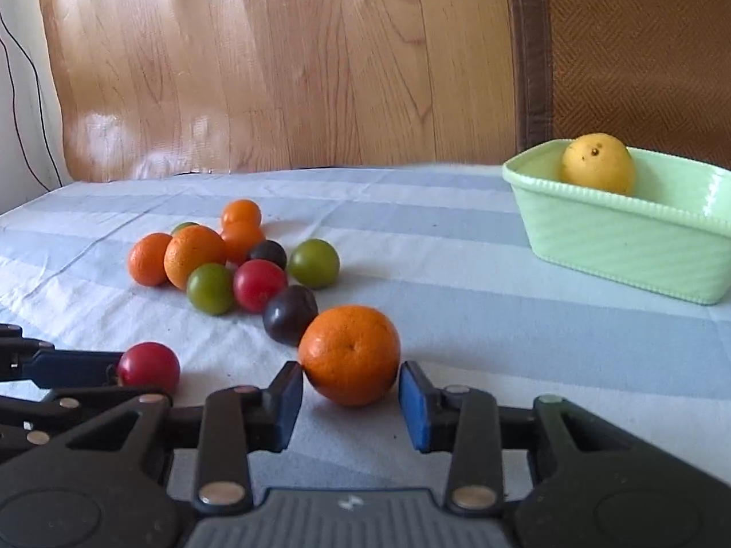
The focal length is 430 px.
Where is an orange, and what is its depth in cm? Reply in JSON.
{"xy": [349, 348], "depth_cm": 13.7}
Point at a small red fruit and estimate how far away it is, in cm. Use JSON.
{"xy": [260, 281], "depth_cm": 22.1}
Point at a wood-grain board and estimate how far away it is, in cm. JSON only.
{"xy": [212, 35], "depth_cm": 47.6}
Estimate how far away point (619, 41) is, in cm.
30.6
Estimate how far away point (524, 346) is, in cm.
18.3
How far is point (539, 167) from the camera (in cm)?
29.2
